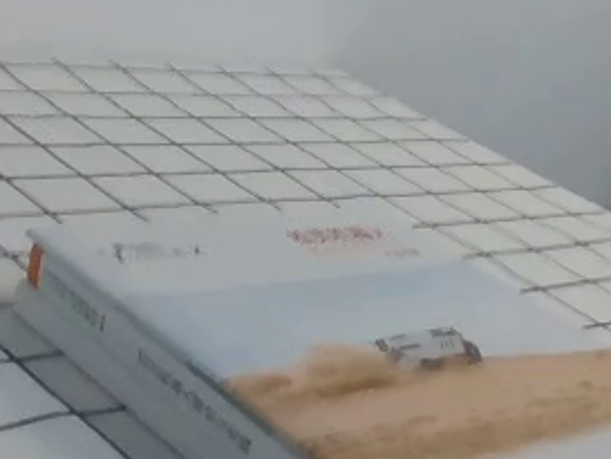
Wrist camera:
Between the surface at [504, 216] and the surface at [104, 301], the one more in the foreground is the surface at [104, 301].
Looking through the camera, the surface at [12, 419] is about 0.44 meters away.
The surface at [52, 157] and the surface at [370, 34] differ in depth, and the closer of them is the surface at [52, 157].
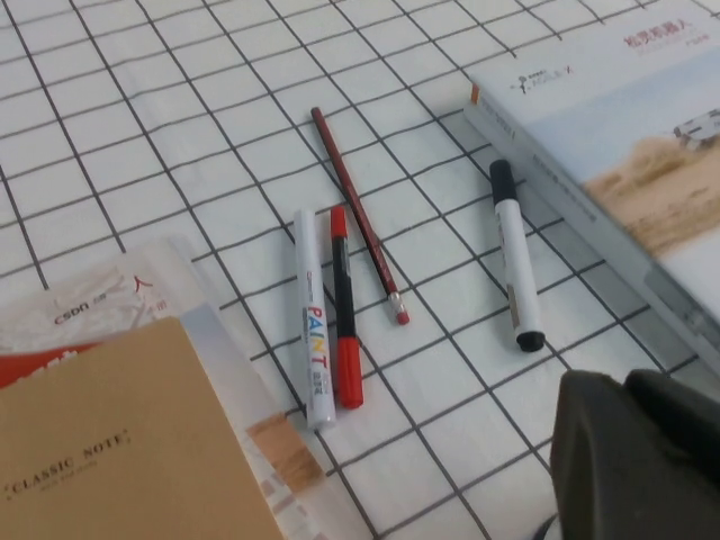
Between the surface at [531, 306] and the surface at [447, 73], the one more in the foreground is the surface at [531, 306].
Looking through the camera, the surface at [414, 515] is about 0.34 meters away.
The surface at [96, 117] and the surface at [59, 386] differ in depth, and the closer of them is the surface at [59, 386].
